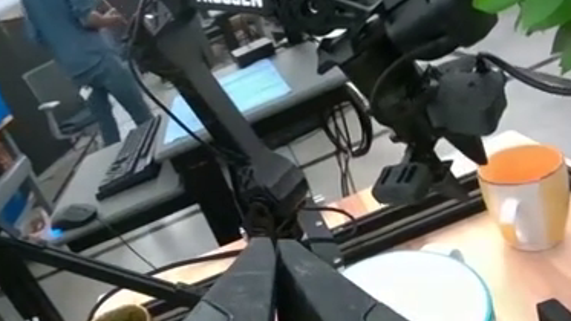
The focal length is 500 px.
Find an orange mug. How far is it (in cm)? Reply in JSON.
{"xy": [528, 196], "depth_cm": 54.8}
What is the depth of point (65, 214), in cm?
116.8
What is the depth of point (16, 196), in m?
3.35
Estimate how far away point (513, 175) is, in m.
0.57
